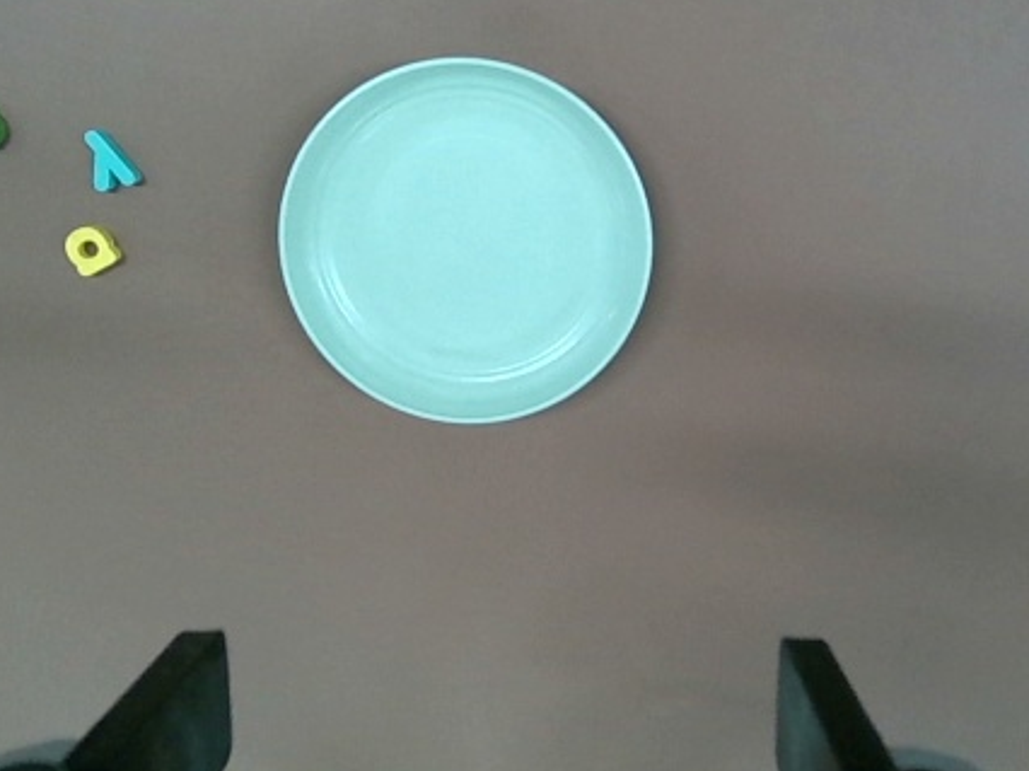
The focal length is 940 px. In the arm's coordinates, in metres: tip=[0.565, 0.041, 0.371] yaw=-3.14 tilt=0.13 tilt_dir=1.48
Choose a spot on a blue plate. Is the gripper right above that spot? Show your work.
Blue plate: pixel (467, 228)
Going straight down, the gripper lands at: (554, 261)
Error right in the image ≈ -0.048 m
Error up in the image ≈ 0.019 m
Image right, in the arm's axes = (cos(yaw), sin(yaw)) = (cos(-3.14), sin(-3.14)) = (-1.000, -0.002)
Image up, in the arm's axes = (-sin(yaw), cos(yaw)) = (0.002, -1.000)
Move = error right × image right + error up × image up = -0.048 × (-1.000, -0.002) + 0.019 × (0.002, -1.000) = (0.048, -0.019) m
Goal = tip + move = (0.565, 0.041) + (0.048, -0.019) = (0.613, 0.022) m
Length of the move = √(0.048² + (-0.019)²) = 0.052 m
Lined up (within 0.02 m)? 0.052 ≥ 0.02, so no
